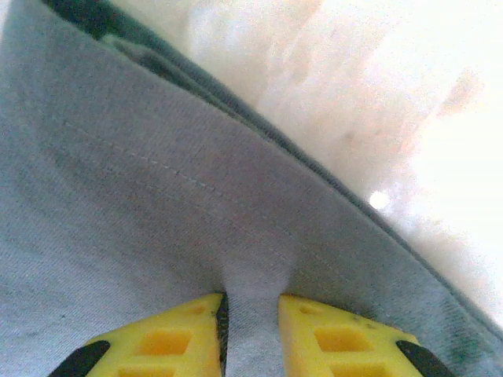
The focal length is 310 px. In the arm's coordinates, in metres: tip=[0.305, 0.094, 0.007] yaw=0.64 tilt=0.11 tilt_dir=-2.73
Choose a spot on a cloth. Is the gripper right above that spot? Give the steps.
Cloth: at (145, 202)
Where the gripper would land: (253, 308)
Error right in the picture: about -0.028 m
Error up in the picture: about 0.035 m
Picture right, in the arm's axes = (cos(yaw), sin(yaw)) = (cos(0.64), sin(0.64)) = (0.802, 0.597)
Picture up, in the arm's axes = (-sin(yaw), cos(yaw)) = (-0.597, 0.802)
Move = error right * picture right + error up * picture up = -0.028 * (0.802, 0.597) + 0.035 * (-0.597, 0.802) = (-0.043, 0.011) m
Goal = tip + move = (0.305, 0.094) + (-0.043, 0.011) = (0.262, 0.105) m
Distance to move = sqrt((-0.043)^2 + 0.011^2) = 0.044 m
Lined up (within 0.02 m)? 0.044 >= 0.02, so no
